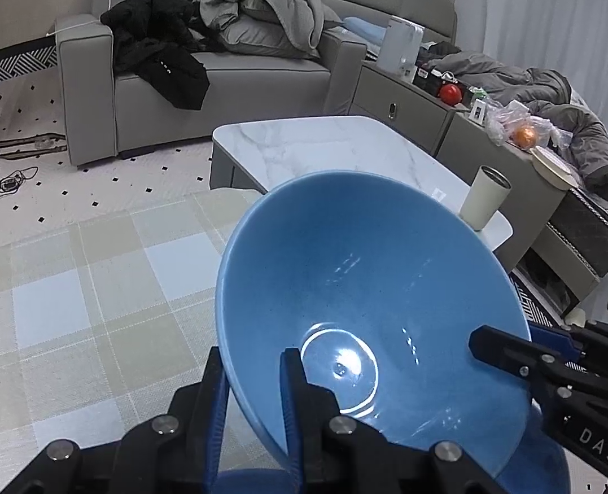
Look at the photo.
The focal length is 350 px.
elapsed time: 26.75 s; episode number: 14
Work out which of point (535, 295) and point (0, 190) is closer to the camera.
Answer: point (0, 190)
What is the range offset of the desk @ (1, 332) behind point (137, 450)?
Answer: 203 millimetres
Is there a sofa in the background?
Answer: Yes, there is.
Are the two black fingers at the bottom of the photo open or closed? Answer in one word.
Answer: Open
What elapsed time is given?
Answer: 26.75 s
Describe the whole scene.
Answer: A large blue bowl is tilted up in front of black gripper parts, above a surface with a checked cloth. Behind it are a white marble-look table with a cup on it, a grey sofa with dark clothing and bedding, and grey cabinets with various items on top. The floor is pale with small dark marks.
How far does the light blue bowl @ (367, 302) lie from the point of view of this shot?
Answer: 257 millimetres
